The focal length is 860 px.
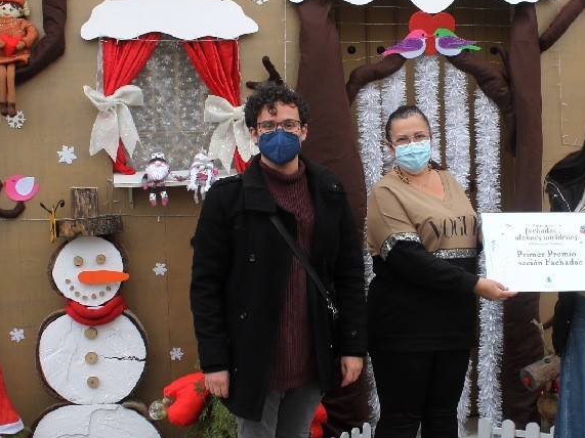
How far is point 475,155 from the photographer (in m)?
5.11

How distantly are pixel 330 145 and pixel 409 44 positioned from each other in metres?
0.74

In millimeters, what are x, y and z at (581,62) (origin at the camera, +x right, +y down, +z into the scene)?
(1707, -923, 5067)

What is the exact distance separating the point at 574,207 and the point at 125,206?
7.82 ft

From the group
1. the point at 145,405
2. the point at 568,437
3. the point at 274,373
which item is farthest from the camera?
the point at 145,405

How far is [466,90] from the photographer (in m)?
5.06

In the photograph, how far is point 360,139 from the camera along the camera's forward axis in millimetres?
5014

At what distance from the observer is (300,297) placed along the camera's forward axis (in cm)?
342

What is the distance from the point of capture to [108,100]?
4.66m

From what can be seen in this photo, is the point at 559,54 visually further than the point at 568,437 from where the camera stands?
Yes

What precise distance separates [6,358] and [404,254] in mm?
2375

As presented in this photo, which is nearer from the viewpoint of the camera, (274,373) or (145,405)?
(274,373)

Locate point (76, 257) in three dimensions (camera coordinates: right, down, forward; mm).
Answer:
(-1133, 205, 4620)

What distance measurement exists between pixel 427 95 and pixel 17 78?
7.41 feet

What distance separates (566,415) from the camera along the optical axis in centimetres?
402

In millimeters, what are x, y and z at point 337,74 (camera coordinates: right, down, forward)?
(250, -795, 4793)

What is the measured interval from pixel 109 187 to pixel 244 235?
167 cm

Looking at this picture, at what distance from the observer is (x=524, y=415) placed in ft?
16.2

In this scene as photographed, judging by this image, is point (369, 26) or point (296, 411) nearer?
point (296, 411)

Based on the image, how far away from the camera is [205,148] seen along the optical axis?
483cm

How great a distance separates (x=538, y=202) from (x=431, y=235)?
4.63ft

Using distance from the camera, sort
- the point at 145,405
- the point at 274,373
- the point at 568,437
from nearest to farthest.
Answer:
the point at 274,373, the point at 568,437, the point at 145,405

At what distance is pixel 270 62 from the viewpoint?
4755mm
